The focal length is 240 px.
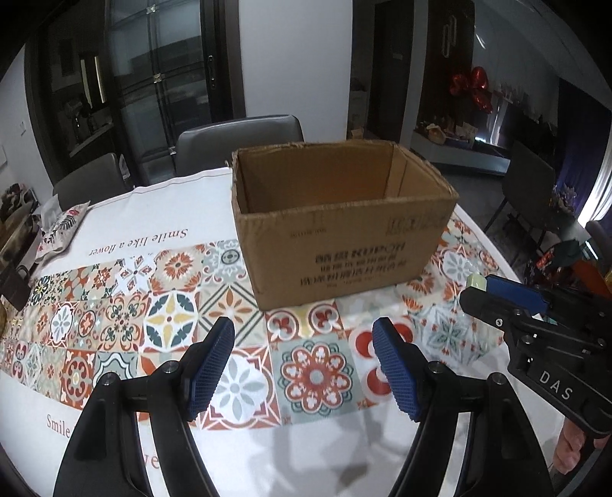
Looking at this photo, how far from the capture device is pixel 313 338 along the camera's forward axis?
269 mm

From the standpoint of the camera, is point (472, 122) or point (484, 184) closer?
point (472, 122)

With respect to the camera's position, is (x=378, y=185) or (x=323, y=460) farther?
(x=378, y=185)

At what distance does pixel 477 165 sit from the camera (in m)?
1.99

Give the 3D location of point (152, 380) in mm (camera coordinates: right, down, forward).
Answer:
(-51, 41, 61)

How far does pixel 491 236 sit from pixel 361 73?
9.415ft

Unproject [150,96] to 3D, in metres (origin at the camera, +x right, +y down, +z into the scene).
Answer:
(-0.905, -0.975, 0.916)

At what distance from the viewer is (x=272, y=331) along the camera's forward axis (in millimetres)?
274

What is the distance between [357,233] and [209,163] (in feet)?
1.79

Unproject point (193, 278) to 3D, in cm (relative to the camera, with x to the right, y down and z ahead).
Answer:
(-16.6, 2.7, 32.9)

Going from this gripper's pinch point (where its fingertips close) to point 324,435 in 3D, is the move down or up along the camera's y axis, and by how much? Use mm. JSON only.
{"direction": "down", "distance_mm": 144}

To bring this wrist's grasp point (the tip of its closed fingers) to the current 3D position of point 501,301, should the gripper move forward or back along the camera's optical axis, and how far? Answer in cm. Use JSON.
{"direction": "back", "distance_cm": 2.6}

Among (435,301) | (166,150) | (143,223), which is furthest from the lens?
(166,150)

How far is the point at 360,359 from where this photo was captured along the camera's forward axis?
248mm

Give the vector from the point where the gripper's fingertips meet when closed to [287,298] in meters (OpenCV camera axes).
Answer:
(-0.019, 0.010, 0.145)

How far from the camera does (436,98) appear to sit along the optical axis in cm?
174.6

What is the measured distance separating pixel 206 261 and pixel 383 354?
31.6 cm

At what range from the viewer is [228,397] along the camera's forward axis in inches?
8.57

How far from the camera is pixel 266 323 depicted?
0.28 m

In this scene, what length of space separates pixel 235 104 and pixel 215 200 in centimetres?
93.9

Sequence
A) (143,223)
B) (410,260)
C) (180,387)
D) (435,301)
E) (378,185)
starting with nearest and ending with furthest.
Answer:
(180,387), (410,260), (435,301), (378,185), (143,223)

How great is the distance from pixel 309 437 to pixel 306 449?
14mm

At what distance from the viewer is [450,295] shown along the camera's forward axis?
0.30 metres

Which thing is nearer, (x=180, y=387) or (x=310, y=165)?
(x=180, y=387)

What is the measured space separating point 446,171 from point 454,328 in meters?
2.50

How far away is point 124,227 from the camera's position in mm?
424

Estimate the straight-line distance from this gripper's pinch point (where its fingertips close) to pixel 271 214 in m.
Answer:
0.09
